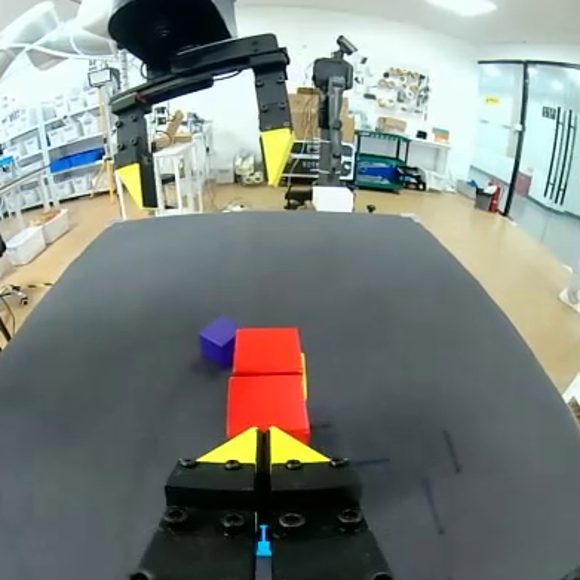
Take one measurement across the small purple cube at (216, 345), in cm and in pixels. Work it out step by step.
True size ≈ 4.2 cm
Edge pixels: (215, 362), (220, 318)
Apparent size = √((220 - 215)² + (362 - 318)²) = 44 px
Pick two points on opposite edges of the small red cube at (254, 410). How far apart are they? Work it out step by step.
True size ≈ 3.1 cm
Edge pixels: (227, 410), (306, 410)
Apparent size = 306 - 227 = 79 px
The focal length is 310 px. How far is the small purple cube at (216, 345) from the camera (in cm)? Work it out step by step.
Depth = focal length · true size / apparent size = 310 · 4.2 / 44 = 29.6 cm
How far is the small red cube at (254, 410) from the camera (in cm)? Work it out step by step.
Depth = focal length · true size / apparent size = 310 · 3.1 / 79 = 12.2 cm
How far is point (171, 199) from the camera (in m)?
2.95
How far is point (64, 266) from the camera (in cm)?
207.1
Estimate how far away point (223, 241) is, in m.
0.52
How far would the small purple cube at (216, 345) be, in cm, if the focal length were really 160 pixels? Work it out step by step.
Depth = focal length · true size / apparent size = 160 · 4.2 / 44 = 15.3 cm
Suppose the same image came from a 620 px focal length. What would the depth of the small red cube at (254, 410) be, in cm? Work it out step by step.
Depth = focal length · true size / apparent size = 620 · 3.1 / 79 = 24.3 cm
